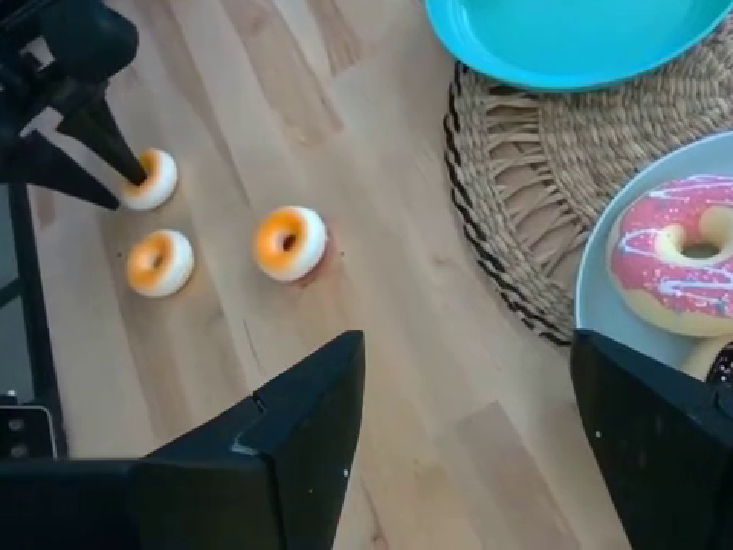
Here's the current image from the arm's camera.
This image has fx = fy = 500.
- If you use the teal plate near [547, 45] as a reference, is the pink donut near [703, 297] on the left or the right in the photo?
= right
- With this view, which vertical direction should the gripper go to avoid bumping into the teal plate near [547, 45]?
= down
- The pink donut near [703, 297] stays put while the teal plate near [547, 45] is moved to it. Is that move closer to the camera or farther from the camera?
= closer
